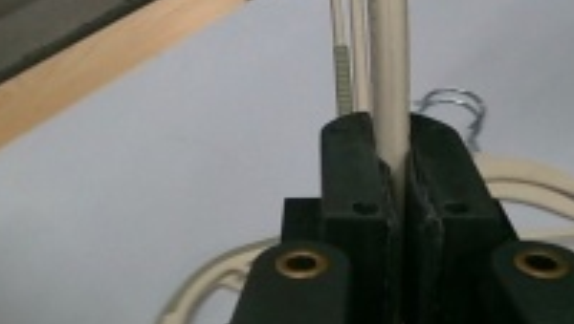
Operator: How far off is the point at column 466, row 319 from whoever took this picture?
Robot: 8.0 centimetres
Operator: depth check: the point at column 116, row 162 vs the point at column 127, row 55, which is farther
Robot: the point at column 127, row 55
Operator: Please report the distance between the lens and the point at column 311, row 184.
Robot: 43.3 centimetres
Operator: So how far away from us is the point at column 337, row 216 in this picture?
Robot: 7.8 centimetres
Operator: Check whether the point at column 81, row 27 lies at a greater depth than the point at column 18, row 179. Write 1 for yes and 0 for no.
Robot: 1
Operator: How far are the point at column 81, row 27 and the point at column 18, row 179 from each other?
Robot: 126.8 centimetres
